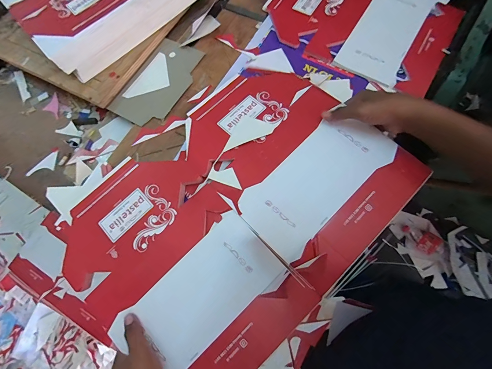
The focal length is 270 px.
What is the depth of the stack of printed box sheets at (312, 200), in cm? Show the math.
Edge pixels: (223, 89), (379, 234)
Physical size ≈ 37.2 cm
Apparent size = √((379 − 223)² + (234 − 89)²) = 213 px
Depth = focal length × physical size ÷ apparent size = 270 × 37.2 ÷ 213 = 47.2 cm
